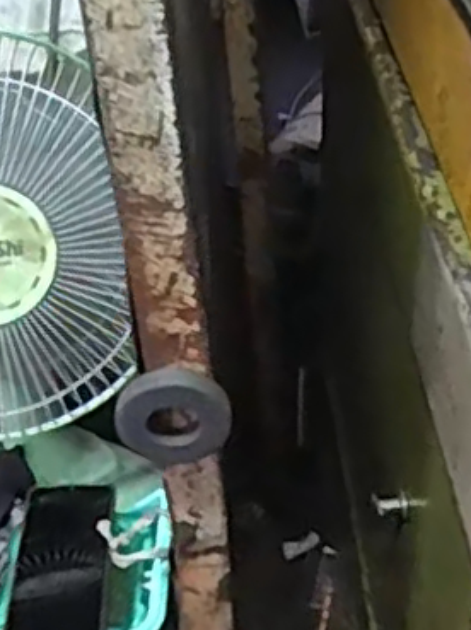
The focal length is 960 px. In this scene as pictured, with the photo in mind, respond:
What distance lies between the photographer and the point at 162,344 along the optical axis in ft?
1.81

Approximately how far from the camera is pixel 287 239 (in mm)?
1805

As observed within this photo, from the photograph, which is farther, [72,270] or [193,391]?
[72,270]

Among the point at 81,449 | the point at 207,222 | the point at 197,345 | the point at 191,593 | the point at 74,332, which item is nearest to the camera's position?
the point at 197,345

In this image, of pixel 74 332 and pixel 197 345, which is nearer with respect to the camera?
pixel 197 345

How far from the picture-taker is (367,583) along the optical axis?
1.31m

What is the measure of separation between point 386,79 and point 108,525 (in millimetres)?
488

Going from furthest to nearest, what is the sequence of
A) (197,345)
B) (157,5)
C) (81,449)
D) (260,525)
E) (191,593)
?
(260,525) → (81,449) → (191,593) → (197,345) → (157,5)

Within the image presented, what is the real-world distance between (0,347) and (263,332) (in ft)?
2.12

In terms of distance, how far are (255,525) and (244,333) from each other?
1.064 ft

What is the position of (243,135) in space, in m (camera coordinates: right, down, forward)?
(0.009, -0.217, 1.152)

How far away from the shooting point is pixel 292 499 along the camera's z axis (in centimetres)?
148.8

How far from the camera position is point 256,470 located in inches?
57.49

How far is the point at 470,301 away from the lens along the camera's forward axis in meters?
0.67

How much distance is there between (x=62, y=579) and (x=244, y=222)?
0.53m

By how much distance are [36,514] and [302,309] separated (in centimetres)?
76.8

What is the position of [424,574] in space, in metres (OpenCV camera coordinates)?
(0.180, 0.247, 0.936)

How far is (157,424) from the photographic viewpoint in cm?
58.1

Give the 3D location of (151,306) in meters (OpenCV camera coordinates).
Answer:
(-0.047, -0.005, 0.535)

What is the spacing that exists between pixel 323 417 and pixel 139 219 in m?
1.02

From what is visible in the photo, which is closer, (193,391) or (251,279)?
(193,391)

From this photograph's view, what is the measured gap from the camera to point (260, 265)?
4.318ft

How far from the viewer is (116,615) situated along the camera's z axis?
2.505ft
